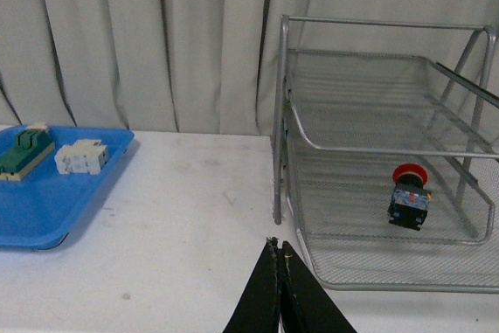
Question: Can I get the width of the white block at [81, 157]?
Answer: 8.7 centimeters

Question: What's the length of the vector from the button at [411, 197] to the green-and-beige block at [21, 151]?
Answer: 61.2 centimeters

